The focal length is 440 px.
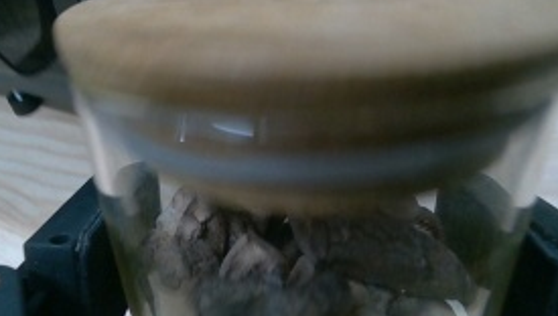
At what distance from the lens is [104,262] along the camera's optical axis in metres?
0.07

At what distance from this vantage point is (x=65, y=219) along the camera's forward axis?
2.93 inches

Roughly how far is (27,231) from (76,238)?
0.521ft

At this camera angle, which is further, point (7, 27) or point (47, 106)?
point (47, 106)

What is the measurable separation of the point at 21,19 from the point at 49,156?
8.4 cm

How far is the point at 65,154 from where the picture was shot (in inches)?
9.00

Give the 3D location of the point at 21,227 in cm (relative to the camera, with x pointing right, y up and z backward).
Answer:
(-12.3, -3.3, -20.2)

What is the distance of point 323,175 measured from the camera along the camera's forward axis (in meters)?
0.07

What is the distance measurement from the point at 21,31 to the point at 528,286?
0.19m

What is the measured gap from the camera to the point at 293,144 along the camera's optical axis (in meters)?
0.07

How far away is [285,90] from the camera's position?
0.07 m

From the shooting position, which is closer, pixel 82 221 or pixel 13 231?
pixel 82 221

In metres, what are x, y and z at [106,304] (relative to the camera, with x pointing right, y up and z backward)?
(-0.030, -0.026, -0.076)

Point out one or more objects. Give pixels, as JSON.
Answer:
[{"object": "jar", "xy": [315, 250]}]

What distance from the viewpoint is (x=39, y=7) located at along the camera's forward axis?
0.17 meters

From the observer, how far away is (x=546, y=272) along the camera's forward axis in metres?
0.07

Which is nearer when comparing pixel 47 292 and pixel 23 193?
pixel 47 292

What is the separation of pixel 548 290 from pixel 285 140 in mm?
48
